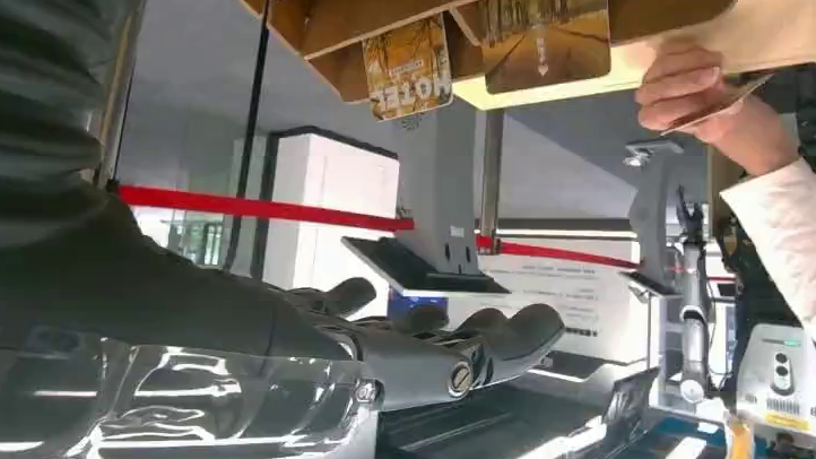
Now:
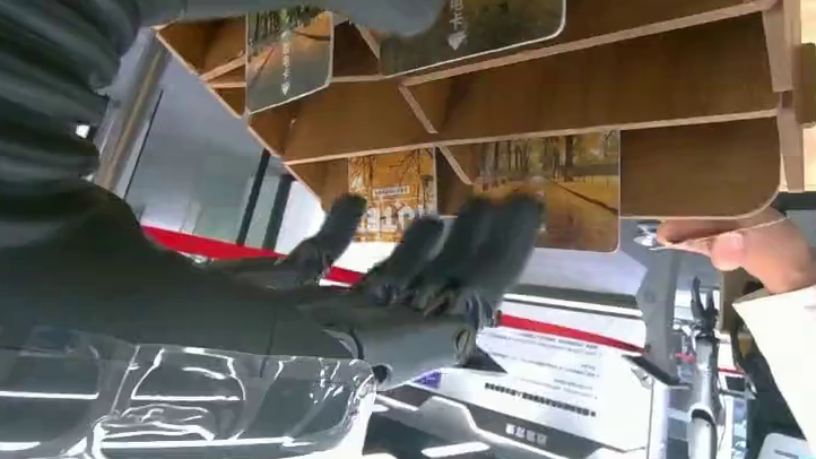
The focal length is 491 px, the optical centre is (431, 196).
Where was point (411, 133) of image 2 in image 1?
[422, 3]
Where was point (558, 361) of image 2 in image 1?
[558, 288]
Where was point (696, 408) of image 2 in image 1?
[688, 309]
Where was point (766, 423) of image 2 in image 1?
[753, 313]
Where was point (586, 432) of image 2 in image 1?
[589, 351]
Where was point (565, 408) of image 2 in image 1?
[568, 331]
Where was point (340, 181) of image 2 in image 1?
[356, 70]
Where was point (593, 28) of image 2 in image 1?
out of view
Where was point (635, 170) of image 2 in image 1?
out of view
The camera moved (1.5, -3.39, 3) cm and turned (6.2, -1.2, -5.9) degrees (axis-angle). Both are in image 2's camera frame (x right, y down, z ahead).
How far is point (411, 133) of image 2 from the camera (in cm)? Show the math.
In image 1: (422, 3)
Lens distortion: small
Corrected for the turn = (422, 3) rotated by (-6.2, 1.2, 5.9) degrees = (449, 63)
Shift in y = 63 − 133 = -70 px
Pixels from centre = 63 − 196 = -133 px
Depth = (focal length × move down − pixels from centre × move ahead) ÷ shift = (491 × (-3.39) − (-133) × 3) ÷ (-70) = (-1664.49 − (-399)) ÷ (-70) = -1265.49 ÷ (-70) = 18.1 cm
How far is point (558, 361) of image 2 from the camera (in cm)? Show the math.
In image 1: (558, 288)
Lens distortion: small
Corrected for the turn = (558, 288) rotated by (-6.2, 1.2, 5.9) degrees = (559, 359)
Shift in y = 359 − 361 = -2 px, too small to triangulate
Depth by eye ≈ 632.4 cm
